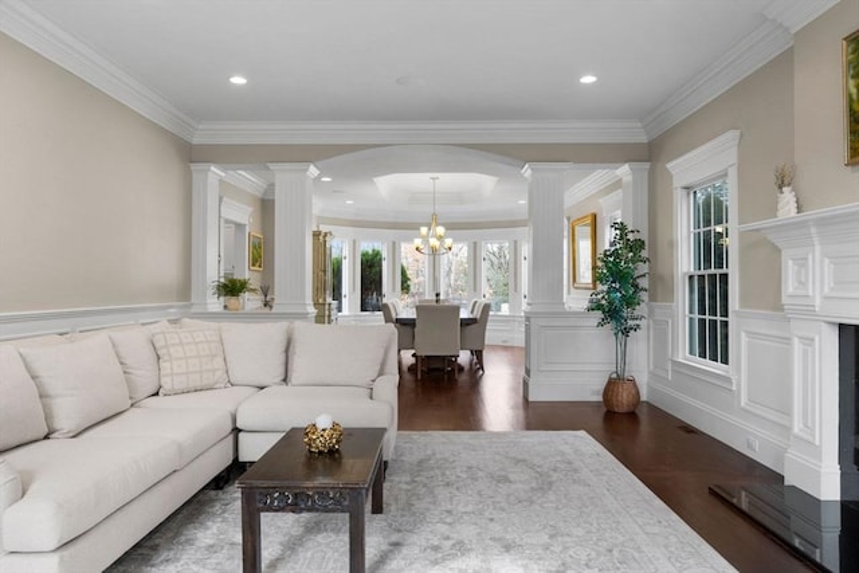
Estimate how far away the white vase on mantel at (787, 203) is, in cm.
303.1
